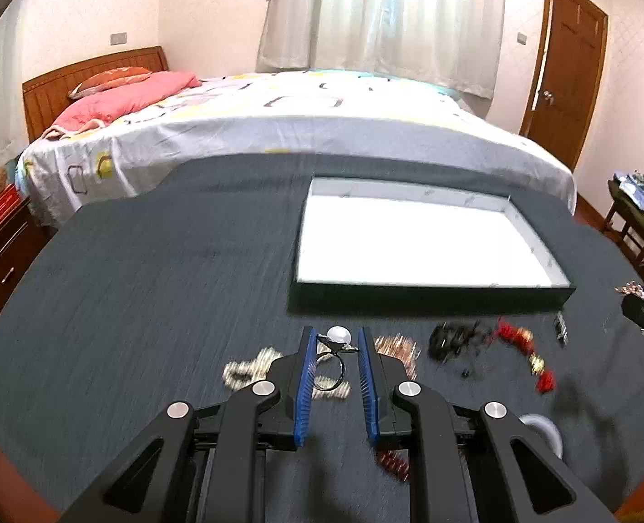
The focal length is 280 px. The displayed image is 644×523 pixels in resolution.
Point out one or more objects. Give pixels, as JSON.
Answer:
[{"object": "pearl ring", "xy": [332, 350]}]

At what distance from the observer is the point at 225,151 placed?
612 mm

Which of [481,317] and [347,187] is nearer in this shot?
[481,317]

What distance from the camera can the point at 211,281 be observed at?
28.0cm

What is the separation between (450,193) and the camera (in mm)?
399

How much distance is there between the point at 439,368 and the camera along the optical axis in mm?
213

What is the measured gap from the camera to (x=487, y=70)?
4.627 ft

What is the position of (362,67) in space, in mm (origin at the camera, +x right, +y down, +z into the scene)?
(251, -1310, 1543)

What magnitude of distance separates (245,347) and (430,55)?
203.6 cm

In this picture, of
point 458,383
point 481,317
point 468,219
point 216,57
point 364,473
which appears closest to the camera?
point 364,473

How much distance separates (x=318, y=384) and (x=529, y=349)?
0.209m

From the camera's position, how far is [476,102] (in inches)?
64.54

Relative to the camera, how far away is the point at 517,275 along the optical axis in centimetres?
29.8

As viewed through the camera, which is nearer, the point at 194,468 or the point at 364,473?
the point at 194,468

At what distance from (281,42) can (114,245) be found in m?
1.858

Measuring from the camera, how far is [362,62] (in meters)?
1.519

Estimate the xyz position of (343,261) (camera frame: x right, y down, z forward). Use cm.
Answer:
(2.4, 0.0, 30.7)

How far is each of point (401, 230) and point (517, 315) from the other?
0.600 feet
